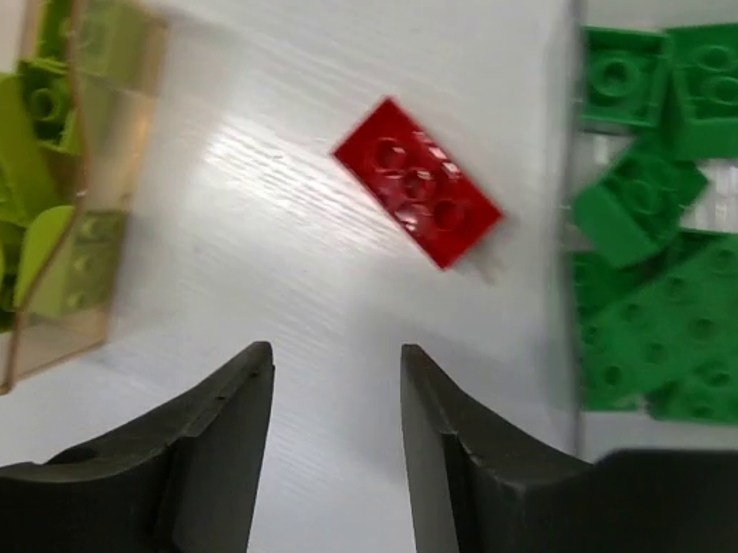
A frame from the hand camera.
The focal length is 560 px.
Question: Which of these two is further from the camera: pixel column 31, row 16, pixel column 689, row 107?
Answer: pixel column 31, row 16

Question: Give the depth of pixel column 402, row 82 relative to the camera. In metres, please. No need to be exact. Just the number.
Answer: 0.23

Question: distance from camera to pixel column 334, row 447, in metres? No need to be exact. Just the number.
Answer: 0.25

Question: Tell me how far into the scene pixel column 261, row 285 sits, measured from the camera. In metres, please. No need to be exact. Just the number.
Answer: 0.25

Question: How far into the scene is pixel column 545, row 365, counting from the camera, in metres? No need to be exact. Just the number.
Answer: 0.23

